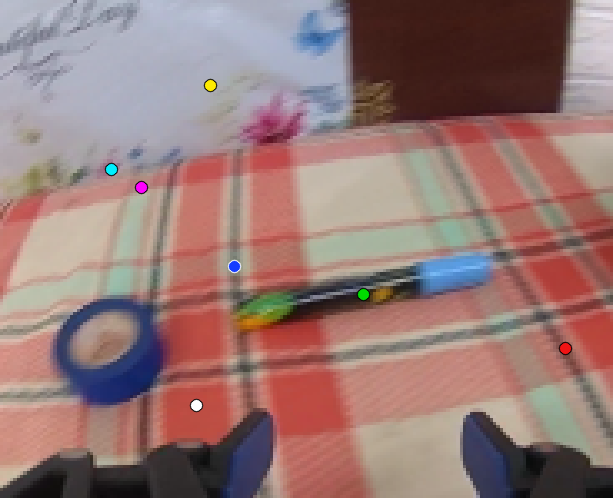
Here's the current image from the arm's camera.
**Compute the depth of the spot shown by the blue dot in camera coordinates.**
11.8 in

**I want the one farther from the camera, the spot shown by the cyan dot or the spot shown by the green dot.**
the spot shown by the cyan dot

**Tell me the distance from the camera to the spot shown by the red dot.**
9.3 in

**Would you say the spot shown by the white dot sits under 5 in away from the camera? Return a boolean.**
false

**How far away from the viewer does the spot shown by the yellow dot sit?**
15.6 in

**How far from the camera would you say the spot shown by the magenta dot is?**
14.8 in

